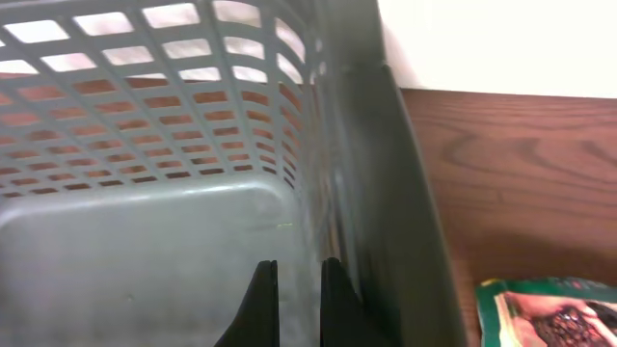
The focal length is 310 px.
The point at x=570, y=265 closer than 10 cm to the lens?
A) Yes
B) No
B
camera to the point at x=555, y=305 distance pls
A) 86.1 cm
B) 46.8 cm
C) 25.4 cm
C
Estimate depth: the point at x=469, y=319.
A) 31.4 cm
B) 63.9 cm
A
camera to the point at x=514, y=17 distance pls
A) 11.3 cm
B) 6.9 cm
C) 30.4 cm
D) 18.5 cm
C
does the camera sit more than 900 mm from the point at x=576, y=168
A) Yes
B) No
B
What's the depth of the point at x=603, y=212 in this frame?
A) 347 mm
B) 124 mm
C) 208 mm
A
